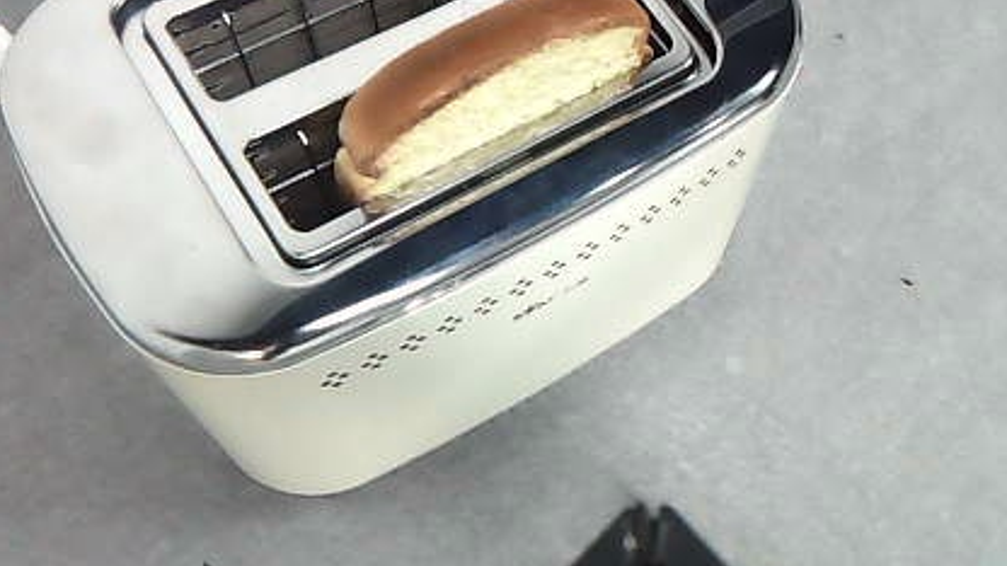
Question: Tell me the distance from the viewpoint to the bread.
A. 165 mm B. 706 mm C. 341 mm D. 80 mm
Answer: C

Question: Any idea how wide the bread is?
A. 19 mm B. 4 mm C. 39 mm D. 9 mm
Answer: C

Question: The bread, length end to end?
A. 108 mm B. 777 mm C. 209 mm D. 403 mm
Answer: A

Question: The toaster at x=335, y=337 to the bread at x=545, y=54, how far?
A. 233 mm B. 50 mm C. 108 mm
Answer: C

